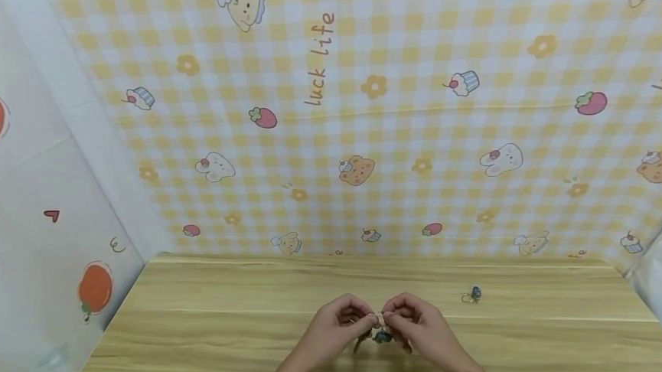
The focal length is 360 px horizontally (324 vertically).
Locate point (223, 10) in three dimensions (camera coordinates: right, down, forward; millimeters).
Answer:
(-143, -259, 482)

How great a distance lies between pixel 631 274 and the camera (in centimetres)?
70.7

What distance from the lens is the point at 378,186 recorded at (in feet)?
2.21

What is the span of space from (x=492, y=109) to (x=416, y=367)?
1.557ft

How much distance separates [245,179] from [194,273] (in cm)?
27.5

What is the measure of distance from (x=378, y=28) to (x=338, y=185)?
294mm

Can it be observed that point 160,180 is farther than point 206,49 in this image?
Yes

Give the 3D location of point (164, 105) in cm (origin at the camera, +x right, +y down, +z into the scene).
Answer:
(-27.2, -14.5, 57.7)

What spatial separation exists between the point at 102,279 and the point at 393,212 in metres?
0.58

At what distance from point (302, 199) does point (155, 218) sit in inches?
12.56

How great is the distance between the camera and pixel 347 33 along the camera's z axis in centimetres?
51.0

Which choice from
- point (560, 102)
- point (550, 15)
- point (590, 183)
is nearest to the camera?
point (550, 15)

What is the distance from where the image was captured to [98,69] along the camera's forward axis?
0.54 meters

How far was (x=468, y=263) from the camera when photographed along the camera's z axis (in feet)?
2.52

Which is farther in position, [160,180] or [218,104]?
[160,180]

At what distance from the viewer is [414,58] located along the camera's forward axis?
1.763 feet

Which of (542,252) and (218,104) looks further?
(542,252)

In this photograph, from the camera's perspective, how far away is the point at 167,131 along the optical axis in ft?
1.99

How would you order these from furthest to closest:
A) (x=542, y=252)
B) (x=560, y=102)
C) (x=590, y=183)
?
(x=542, y=252) → (x=590, y=183) → (x=560, y=102)

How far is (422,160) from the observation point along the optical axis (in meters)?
0.64

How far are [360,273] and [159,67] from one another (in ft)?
1.82

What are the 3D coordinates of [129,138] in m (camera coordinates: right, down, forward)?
(-0.352, -0.092, 0.614)

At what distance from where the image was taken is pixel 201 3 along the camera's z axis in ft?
1.57
